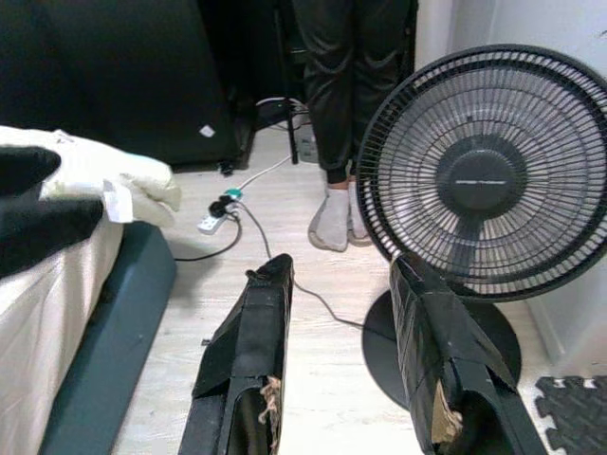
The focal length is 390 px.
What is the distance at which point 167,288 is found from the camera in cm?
97.7

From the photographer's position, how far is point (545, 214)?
18.99 inches

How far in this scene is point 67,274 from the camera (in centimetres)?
62.0

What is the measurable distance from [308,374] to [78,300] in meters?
0.464

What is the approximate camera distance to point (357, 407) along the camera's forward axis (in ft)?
2.464

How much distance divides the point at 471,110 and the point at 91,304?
676mm

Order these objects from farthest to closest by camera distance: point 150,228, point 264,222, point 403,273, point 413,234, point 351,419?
point 264,222 > point 150,228 > point 351,419 > point 413,234 > point 403,273

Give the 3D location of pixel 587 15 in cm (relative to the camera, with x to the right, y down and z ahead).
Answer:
(42.4, -31.3, 57.6)

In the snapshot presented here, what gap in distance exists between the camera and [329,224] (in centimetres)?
104.4

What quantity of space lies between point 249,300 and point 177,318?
0.949 meters

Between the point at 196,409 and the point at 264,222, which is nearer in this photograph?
the point at 196,409

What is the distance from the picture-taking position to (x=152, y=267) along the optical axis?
35.17 inches

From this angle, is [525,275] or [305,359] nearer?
[525,275]

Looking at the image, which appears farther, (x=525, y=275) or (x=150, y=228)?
(x=150, y=228)

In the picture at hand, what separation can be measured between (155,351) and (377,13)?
0.913 metres

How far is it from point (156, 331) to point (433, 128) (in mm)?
779

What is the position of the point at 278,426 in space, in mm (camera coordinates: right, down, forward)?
(-5, 36, 67)

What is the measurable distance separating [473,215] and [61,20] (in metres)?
1.087

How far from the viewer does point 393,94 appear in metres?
0.489

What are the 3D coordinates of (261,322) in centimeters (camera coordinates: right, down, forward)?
(-0.8, 1.8, 7.2)

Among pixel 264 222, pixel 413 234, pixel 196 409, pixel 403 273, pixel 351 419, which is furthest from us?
pixel 264 222

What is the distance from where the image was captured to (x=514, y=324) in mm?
825

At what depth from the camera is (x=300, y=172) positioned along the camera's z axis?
1.286 metres
